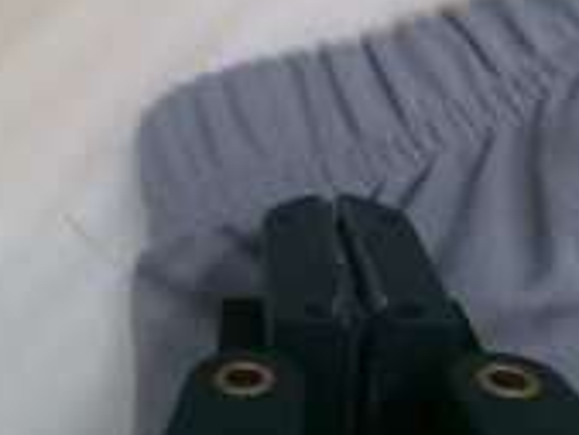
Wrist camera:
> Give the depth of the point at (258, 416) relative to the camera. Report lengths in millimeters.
66
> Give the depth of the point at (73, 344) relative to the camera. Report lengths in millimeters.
120
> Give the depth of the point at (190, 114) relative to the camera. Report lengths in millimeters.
116
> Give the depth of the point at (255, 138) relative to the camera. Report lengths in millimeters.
113
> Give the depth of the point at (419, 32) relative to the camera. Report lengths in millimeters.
126
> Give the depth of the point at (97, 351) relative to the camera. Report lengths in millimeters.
119
